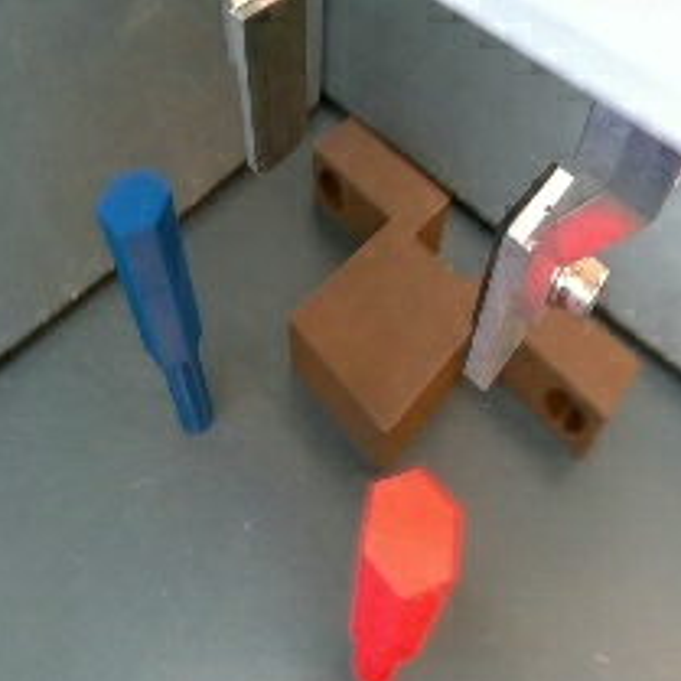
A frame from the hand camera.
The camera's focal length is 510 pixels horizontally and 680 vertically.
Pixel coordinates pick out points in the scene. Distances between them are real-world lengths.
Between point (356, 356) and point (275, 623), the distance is 8.6 cm.
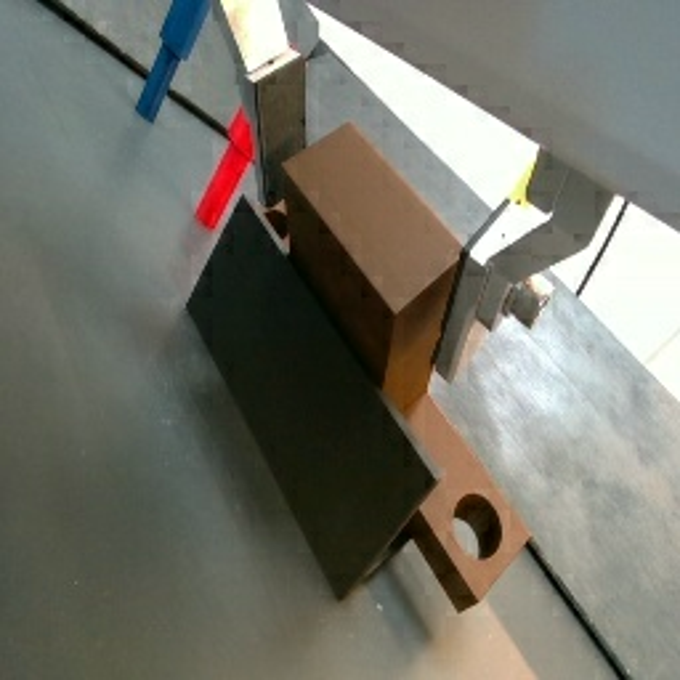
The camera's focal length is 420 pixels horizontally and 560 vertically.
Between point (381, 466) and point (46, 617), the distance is 9.4 cm.
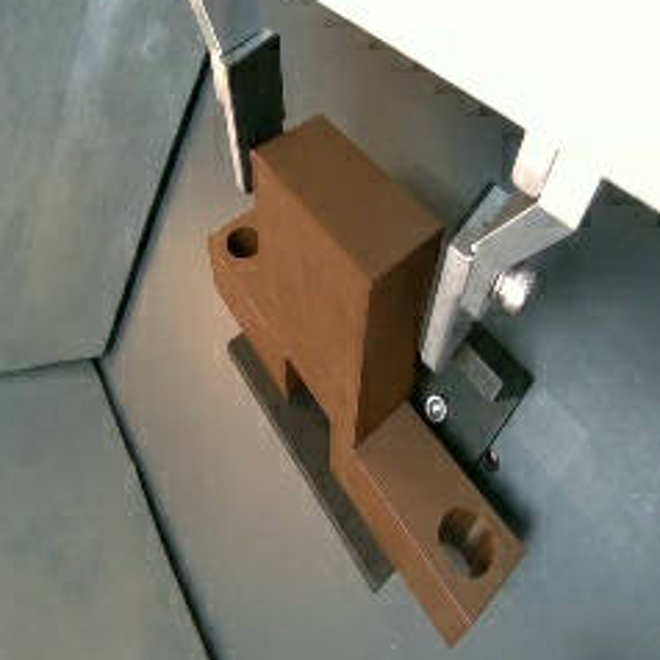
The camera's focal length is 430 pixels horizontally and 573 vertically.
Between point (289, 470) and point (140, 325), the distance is 17.6 cm.
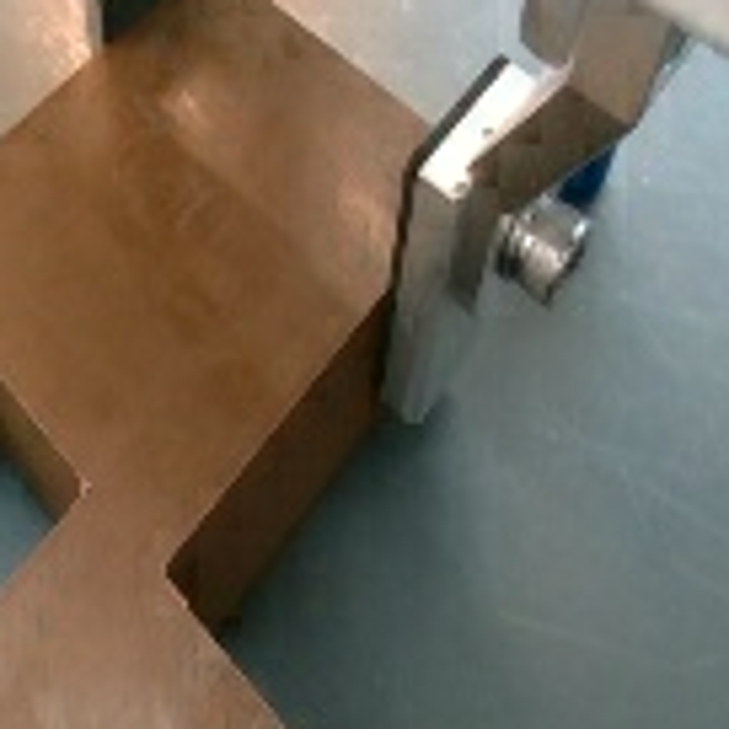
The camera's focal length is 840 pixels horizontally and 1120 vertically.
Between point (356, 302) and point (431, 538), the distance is 3.4 cm.
